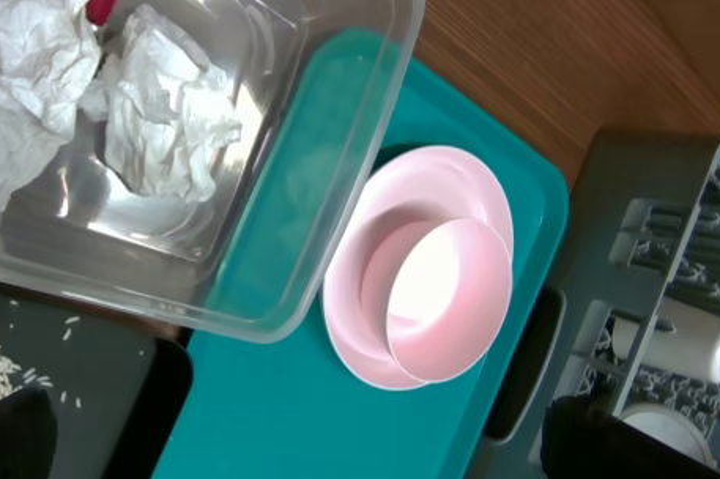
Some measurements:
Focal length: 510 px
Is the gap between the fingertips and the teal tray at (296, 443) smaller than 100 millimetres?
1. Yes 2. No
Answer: 2. No
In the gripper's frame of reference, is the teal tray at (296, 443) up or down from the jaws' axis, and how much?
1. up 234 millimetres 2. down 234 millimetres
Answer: 2. down 234 millimetres
